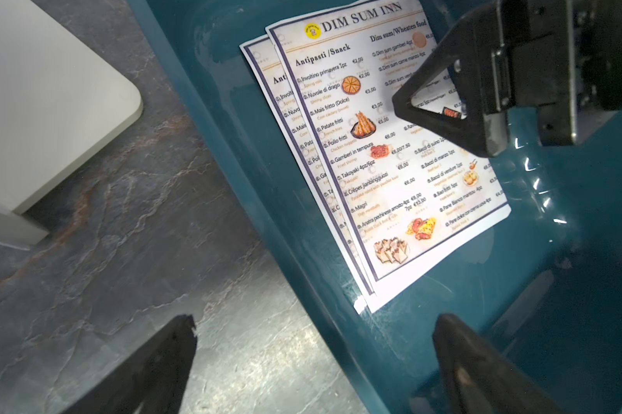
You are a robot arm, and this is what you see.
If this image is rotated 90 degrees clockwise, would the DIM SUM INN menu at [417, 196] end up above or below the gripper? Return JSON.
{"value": "below"}

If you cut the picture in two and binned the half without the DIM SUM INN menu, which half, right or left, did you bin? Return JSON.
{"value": "left"}

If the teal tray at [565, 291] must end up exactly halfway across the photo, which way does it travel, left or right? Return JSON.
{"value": "left"}

